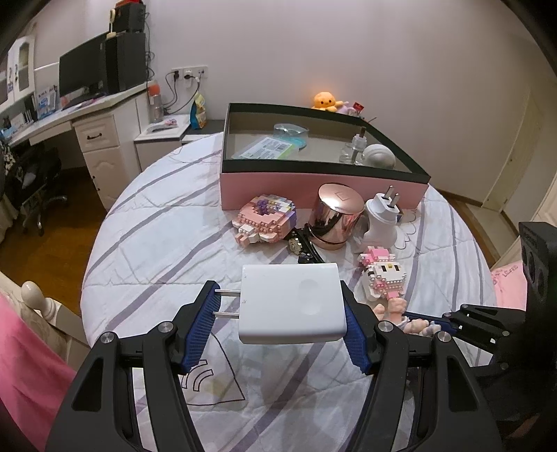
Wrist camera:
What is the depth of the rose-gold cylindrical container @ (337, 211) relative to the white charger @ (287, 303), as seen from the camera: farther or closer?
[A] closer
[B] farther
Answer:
B
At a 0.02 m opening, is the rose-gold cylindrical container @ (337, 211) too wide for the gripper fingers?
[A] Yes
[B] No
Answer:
A
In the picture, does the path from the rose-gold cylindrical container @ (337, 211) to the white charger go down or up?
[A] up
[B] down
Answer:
B
